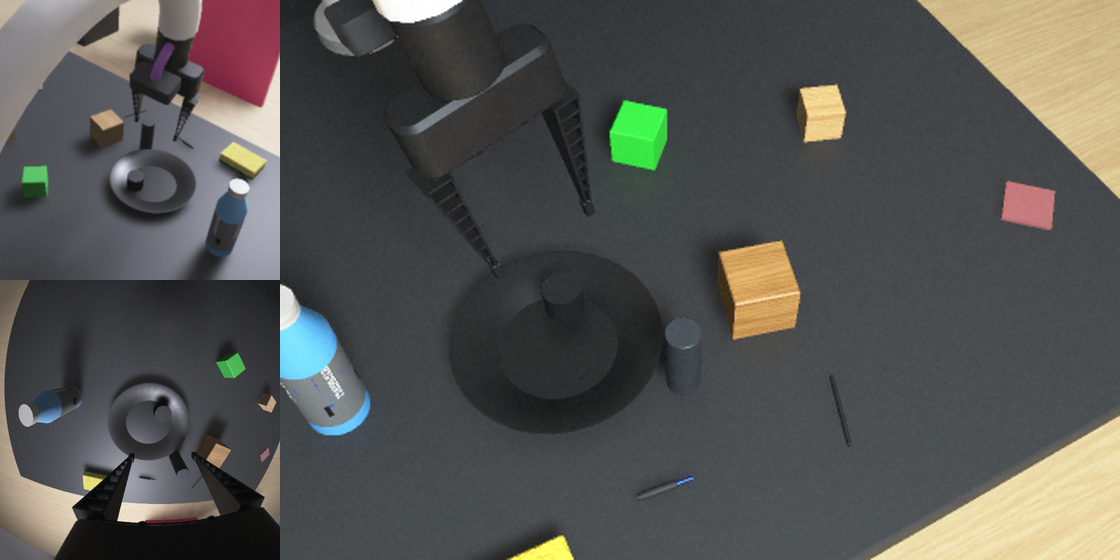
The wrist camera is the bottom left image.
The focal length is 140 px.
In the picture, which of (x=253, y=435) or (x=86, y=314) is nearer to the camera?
(x=86, y=314)

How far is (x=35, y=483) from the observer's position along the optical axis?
45.22 inches

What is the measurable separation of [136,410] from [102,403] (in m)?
0.076

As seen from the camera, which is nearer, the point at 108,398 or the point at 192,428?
the point at 108,398

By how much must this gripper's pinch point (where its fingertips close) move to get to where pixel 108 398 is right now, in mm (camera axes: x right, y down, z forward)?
(-98, -92, 118)

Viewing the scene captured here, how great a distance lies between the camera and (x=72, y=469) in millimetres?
344

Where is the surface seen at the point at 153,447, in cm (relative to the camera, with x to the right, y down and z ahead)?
(3.0, 6.3, 31.7)

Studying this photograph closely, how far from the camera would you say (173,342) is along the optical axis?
25.7 cm

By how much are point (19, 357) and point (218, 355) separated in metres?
0.509

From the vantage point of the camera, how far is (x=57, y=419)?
301mm

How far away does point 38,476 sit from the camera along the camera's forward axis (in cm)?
35.6

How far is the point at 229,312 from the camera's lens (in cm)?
22.6

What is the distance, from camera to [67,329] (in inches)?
9.49

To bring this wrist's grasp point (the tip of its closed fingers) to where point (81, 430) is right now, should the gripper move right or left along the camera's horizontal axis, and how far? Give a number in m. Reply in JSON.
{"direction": "left", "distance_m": 0.167}

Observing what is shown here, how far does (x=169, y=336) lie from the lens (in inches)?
9.99

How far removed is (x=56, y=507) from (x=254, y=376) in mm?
2045

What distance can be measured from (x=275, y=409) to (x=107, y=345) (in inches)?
21.10

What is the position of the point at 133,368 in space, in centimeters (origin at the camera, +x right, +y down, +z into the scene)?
(-1.5, -10.5, 27.4)

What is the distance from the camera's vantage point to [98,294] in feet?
0.714

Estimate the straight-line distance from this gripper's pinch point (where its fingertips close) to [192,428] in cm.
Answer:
17.2

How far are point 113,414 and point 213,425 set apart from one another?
0.240 meters

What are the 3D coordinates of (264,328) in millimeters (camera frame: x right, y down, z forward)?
(365, -279, 229)

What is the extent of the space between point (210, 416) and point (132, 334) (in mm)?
259
